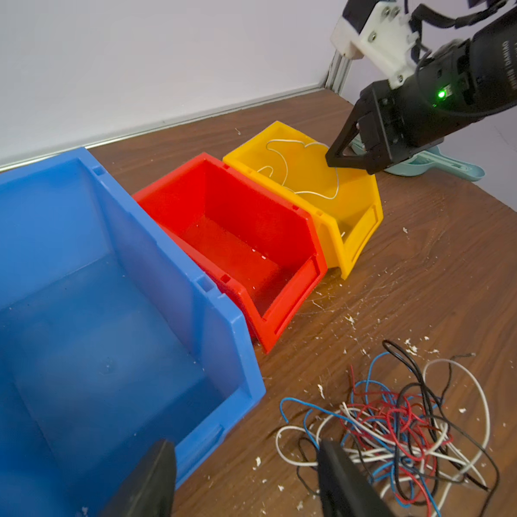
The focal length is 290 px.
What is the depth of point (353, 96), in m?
0.662
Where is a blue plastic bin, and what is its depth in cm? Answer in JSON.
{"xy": [70, 347], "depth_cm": 26.7}
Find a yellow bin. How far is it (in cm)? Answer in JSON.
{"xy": [280, 158], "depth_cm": 40.9}
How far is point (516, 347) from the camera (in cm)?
33.7
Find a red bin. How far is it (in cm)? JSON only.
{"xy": [248, 235], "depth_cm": 35.4}
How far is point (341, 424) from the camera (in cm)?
26.1
